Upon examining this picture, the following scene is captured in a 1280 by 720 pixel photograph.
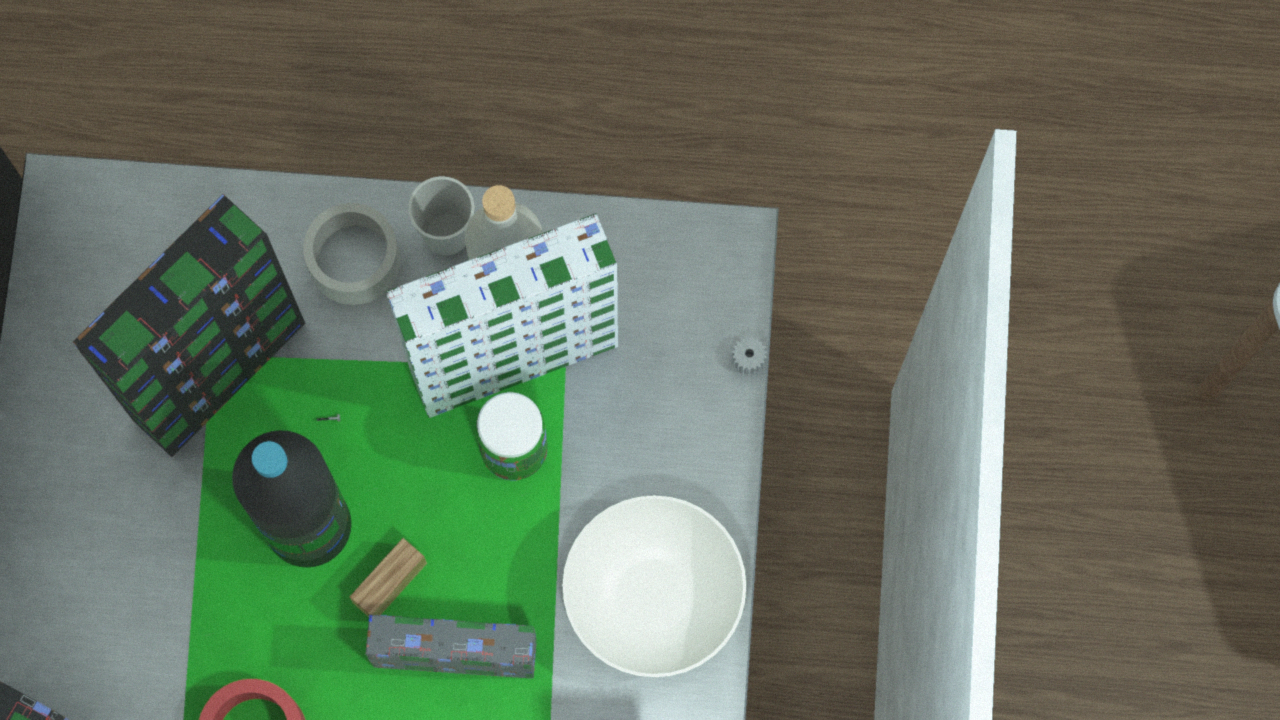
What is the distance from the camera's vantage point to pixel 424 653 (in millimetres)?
2589

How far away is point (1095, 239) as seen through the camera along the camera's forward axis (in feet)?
11.84

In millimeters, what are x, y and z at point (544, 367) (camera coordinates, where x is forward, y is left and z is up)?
(2725, 97, -8)

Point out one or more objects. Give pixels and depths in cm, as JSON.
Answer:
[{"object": "box", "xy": [451, 646], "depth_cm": 259.1}]

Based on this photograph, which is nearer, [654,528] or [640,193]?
[654,528]

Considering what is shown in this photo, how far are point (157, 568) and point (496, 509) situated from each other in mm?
347

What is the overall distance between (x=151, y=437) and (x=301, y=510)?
1.027 feet

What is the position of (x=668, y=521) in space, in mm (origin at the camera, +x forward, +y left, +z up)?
(2686, -29, -162)

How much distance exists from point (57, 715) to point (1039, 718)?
141.5cm

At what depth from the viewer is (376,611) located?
2.66m

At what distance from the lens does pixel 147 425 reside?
259.3 centimetres

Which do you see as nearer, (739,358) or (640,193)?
(739,358)

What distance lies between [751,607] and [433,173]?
1.13 metres

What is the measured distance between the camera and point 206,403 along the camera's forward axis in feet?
8.83

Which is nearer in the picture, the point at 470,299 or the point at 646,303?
the point at 470,299

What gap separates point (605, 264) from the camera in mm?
2473

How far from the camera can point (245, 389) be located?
2747mm

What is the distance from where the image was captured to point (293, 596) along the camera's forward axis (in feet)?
8.83
